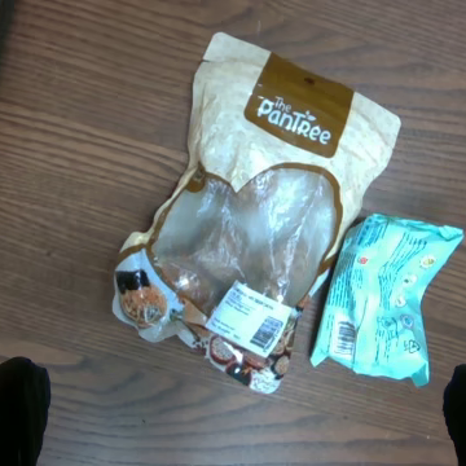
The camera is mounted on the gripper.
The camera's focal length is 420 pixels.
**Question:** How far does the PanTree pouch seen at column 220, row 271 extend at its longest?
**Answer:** Somewhere around 0.211 m.

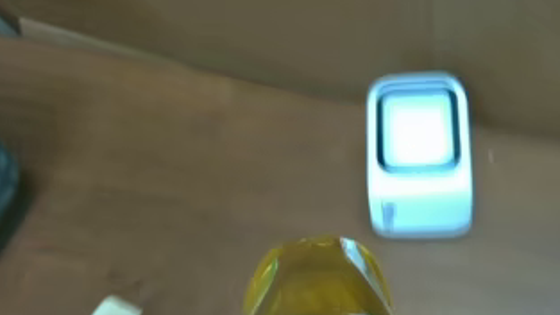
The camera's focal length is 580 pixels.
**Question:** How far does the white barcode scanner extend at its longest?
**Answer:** Somewhere around 0.146 m.

